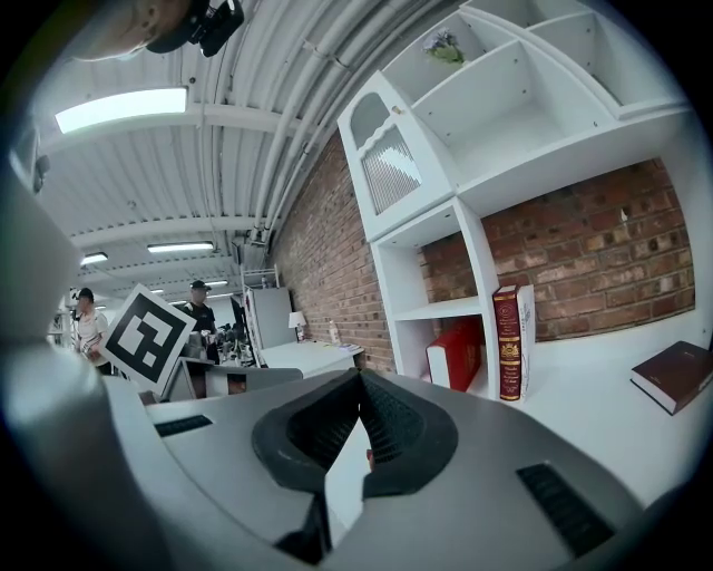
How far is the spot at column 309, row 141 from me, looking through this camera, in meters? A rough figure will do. Around 1.23 m
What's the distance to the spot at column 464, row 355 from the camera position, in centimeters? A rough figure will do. Around 38 cm
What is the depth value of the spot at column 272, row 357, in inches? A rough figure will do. Around 54 in
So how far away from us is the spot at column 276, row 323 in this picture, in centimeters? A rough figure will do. Around 208 cm
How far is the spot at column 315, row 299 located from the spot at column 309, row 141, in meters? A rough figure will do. Around 1.54 m
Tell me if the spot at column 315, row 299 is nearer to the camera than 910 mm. No
